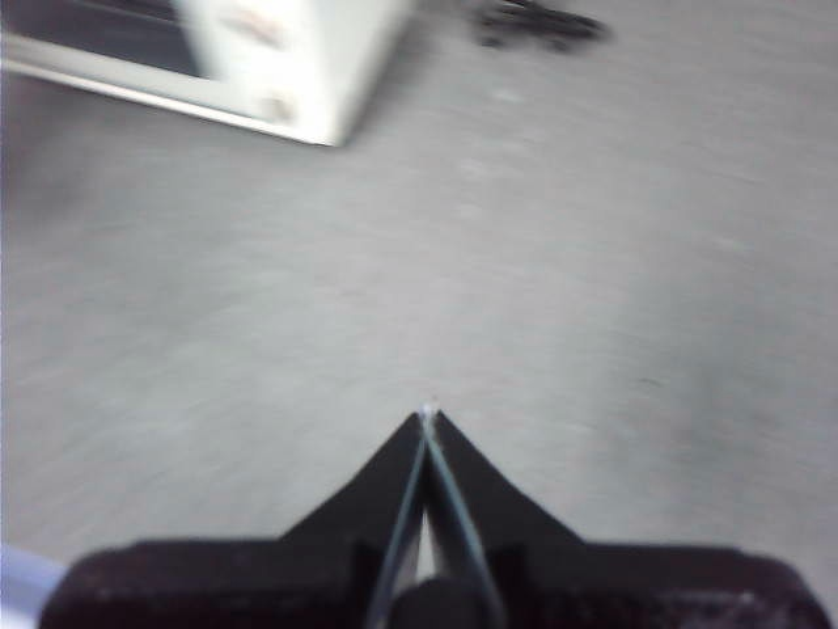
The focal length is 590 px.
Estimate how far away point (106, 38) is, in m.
0.508
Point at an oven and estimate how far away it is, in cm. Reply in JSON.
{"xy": [262, 66], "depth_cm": 45.1}
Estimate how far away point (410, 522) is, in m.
0.099
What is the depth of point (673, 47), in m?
0.616
